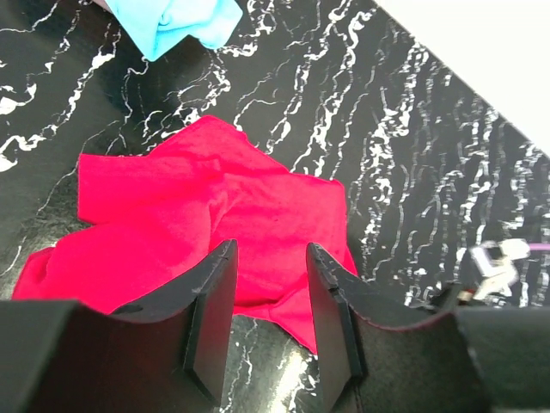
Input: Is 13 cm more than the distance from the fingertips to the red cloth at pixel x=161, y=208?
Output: no
